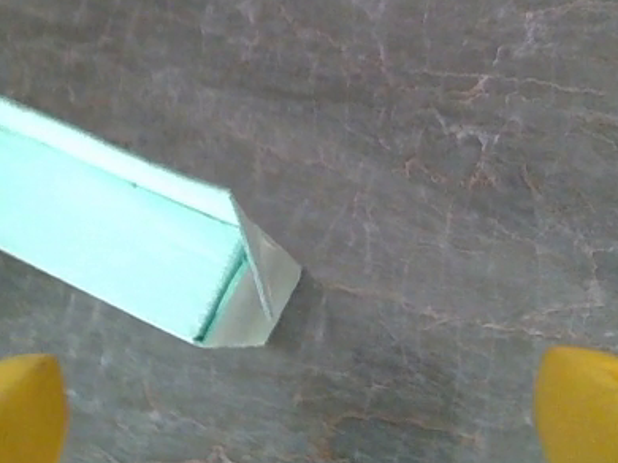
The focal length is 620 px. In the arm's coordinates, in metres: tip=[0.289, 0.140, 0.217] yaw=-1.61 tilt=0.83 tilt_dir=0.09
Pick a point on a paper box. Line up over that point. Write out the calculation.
Paper box: at (67, 191)
Where the gripper would land: (359, 381)
Error right in the image: about -0.095 m
Error up in the image: about 0.062 m
Image right, in the arm's axes = (cos(yaw), sin(yaw)) = (cos(-1.61), sin(-1.61)) = (-0.039, -0.999)
Image up, in the arm's axes = (-sin(yaw), cos(yaw)) = (0.999, -0.039)
Move = error right * image right + error up * image up = -0.095 * (-0.039, -0.999) + 0.062 * (0.999, -0.039) = (0.066, 0.092) m
New position = tip + move = (0.289, 0.140) + (0.066, 0.092) = (0.355, 0.232) m
Length of the move = sqrt(0.066^2 + 0.092^2) = 0.113 m
Lined up already (within 0.02 m)? 0.113 >= 0.02, so no
